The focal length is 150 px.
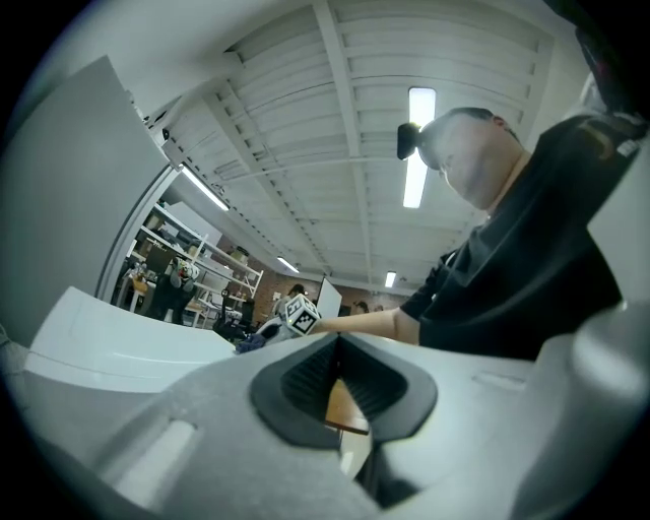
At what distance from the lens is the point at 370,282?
4.669 m

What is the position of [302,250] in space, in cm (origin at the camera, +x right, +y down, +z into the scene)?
(-79.7, -20.5, 438.6)

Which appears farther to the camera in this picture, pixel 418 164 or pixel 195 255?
pixel 195 255

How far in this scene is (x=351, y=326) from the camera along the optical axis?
0.426 metres

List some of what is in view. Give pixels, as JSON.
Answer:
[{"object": "microwave", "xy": [123, 346]}]

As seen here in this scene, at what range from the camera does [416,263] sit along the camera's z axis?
3489mm

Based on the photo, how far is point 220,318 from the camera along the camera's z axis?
2.234 m

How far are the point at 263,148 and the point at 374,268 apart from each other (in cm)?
377.0

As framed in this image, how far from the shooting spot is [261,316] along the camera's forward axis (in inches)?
173.92

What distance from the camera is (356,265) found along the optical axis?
14.769ft

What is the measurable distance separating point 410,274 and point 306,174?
379.2 cm

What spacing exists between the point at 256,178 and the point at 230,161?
63.3 cm

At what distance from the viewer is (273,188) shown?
236.6 centimetres

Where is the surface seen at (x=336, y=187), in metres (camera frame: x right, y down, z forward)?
(0.101, -1.025, 2.128)

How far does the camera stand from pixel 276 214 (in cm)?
307.9

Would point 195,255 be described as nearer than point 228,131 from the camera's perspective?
No

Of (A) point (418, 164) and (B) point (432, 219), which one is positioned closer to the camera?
(A) point (418, 164)

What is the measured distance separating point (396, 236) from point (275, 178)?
2.376 m
